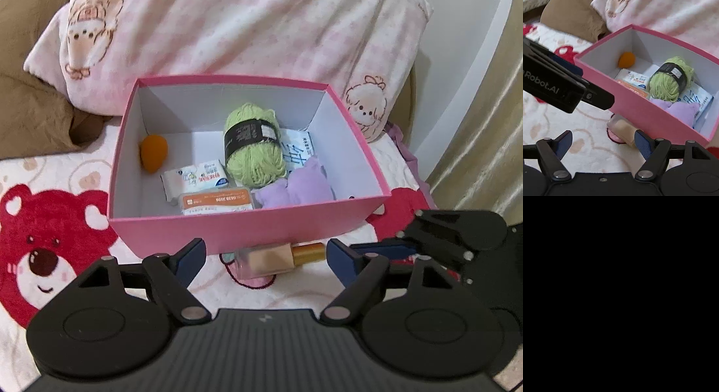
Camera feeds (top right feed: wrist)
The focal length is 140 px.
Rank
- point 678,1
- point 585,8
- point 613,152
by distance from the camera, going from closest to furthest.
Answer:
point 613,152
point 678,1
point 585,8

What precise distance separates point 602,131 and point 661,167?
23.2 cm

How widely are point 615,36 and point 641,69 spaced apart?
0.12 m

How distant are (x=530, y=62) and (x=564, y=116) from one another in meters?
0.26

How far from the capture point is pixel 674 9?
0.995 feet

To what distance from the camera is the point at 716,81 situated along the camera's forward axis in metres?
0.29

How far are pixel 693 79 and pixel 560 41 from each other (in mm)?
523

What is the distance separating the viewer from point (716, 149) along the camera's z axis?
23.9 centimetres

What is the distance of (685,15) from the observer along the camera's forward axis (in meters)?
0.29

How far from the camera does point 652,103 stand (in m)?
0.19

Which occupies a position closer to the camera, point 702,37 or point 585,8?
point 702,37

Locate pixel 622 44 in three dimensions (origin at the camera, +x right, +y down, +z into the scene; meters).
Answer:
(0.006, -0.147, 0.374)

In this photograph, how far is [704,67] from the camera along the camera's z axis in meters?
0.29

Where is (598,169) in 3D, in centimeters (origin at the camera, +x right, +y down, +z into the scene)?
(-3.8, 12.7, 23.1)

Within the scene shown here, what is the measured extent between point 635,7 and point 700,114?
331 millimetres

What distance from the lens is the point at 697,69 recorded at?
0.31 m

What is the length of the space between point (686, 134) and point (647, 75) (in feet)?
0.76

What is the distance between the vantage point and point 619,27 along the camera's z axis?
1.368 feet

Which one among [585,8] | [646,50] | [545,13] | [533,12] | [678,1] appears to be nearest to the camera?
[678,1]

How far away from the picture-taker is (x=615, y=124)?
27.4 centimetres

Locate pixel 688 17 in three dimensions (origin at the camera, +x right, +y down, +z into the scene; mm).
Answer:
(173, -199, 286)

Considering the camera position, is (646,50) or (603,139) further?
(646,50)
